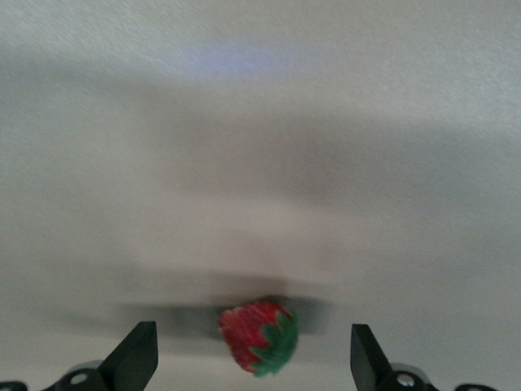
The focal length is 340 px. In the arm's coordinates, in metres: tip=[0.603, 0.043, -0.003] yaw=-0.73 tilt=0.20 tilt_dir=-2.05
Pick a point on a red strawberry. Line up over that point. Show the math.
Red strawberry: at (261, 331)
Going straight down, the gripper lands at: (257, 331)
Gap right in the picture ≈ 0.002 m
Gap up in the picture ≈ 0.016 m
Picture right, in the arm's axes = (cos(yaw), sin(yaw)) = (cos(-0.73), sin(-0.73)) = (0.745, -0.667)
Picture up, in the arm's axes = (-sin(yaw), cos(yaw)) = (0.667, 0.745)
Move = gap right · picture right + gap up · picture up = 0.002 · (0.745, -0.667) + 0.016 · (0.667, 0.745) = (0.012, 0.011) m
New position = tip + move = (0.603, 0.043) + (0.012, 0.011) = (0.615, 0.054) m
Distance to move = √(0.012² + 0.011²) = 0.016 m
Lined up already (within 0.02 m)? 0.016 < 0.02, so yes
